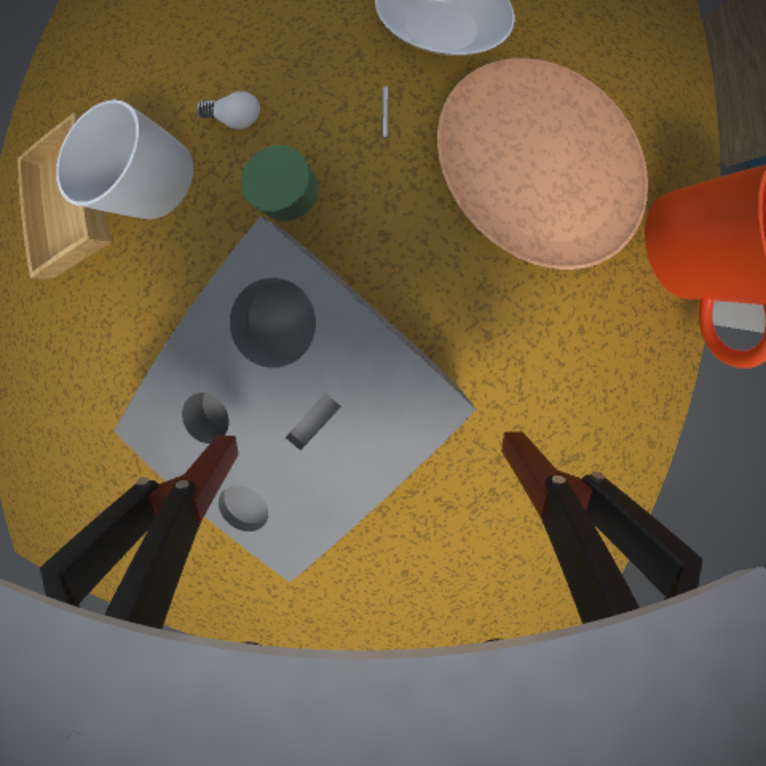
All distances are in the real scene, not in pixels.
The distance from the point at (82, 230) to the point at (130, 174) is 10.2 cm.
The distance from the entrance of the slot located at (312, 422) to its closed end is 0.8 cm.
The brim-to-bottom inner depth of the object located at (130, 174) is 6.2 cm.
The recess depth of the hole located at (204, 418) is 2.4 cm.
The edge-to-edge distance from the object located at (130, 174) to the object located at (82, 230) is 1.6 cm.
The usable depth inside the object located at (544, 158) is 0.9 cm.
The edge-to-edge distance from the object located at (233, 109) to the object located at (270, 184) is 2.8 cm.
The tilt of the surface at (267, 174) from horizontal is 0 degrees.
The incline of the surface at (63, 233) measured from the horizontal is 0 degrees.
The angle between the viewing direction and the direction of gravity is 12 degrees.
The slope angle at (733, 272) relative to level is 90 degrees.
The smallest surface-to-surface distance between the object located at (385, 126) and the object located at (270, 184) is 4.3 cm.
